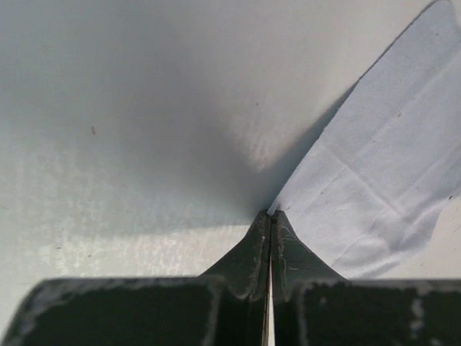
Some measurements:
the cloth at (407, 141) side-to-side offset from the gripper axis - 6.8 centimeters right
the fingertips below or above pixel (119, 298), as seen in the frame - above
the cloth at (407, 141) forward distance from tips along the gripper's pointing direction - 3.8 centimeters
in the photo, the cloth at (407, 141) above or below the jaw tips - above
